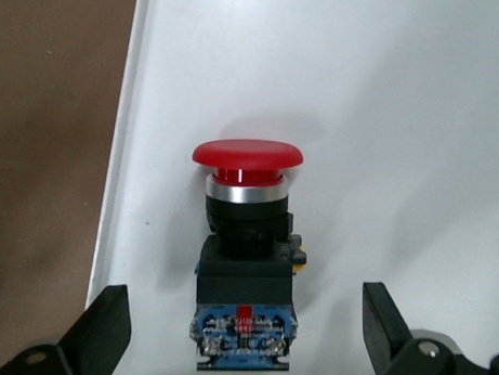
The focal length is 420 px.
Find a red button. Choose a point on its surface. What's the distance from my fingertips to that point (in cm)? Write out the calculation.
Where the fingertips would meet: pixel (245, 293), depth ≈ 16.4 cm
Red button: pixel (243, 160), depth ≈ 19.8 cm
Forward = object depth − fingertip depth = 19.8 − 16.4 = 3.4 cm
Right of the fingertips ≈ -0.3 cm
Down from the fingertips ≈ -5.0 cm
Straight-line distance = √(forward² + right² + down²) = √(3.4² + (-0.3)² + (-5.0)²) = 6.1 cm
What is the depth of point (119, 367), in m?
0.21
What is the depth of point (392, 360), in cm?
11.2
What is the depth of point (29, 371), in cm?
10.0
